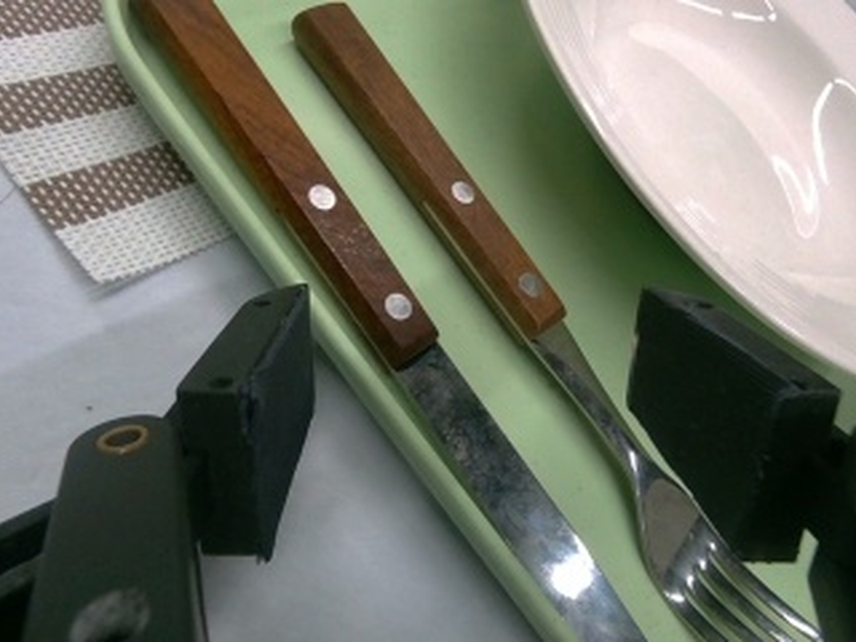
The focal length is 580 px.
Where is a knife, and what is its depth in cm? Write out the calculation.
Location: (242, 108)
Edge pixels: (364, 337), (415, 302)
Apparent size = √((415 - 364)² + (337 - 302)²) = 62 px
Actual size ≈ 1.2 cm
Depth = focal length · actual size / apparent size = 580 · 1.2 / 62 = 11.2 cm
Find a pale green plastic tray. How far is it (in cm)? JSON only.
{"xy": [458, 46], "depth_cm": 17.8}
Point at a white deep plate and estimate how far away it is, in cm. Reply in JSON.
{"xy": [774, 140], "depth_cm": 22.7}
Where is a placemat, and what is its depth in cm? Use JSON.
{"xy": [20, 54], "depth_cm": 11.9}
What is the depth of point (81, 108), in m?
0.120
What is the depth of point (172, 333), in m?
0.109
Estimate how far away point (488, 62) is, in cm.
18.1
